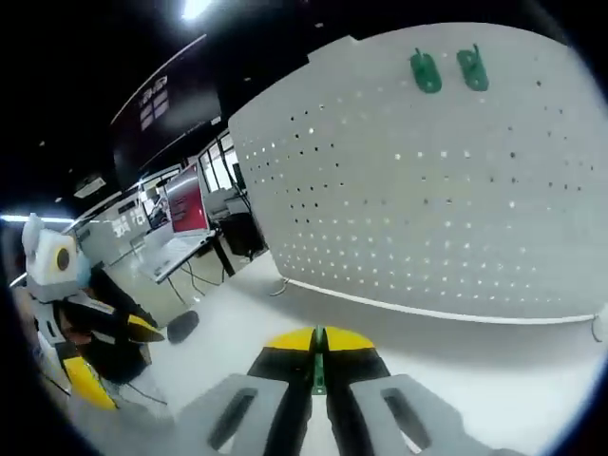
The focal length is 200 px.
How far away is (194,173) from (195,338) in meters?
0.51

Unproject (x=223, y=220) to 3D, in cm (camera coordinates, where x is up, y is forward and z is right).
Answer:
(16.8, 250.7, -124.7)

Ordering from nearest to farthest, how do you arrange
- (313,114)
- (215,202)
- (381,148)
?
(381,148) → (313,114) → (215,202)

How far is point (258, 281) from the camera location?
1.586 feet

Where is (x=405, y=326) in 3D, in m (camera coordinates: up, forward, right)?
(-0.139, 0.256, 0.132)

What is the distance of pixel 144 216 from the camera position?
3.88 meters

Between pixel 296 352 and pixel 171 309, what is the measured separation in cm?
245.7

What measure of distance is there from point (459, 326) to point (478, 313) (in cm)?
3.5

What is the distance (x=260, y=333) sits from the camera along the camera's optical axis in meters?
0.32

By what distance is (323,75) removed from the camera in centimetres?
18.5

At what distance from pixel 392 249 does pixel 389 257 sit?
16 millimetres

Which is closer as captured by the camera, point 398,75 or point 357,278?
point 398,75

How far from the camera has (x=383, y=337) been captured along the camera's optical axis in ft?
0.83

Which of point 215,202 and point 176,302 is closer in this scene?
point 176,302

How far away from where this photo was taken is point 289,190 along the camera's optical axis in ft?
1.02

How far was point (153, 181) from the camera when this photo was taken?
4.44m

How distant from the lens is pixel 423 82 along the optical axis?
132 millimetres

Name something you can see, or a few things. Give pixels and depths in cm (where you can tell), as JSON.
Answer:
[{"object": "pegboard", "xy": [456, 209], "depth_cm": 17.5}, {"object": "green hook", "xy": [318, 370]}]
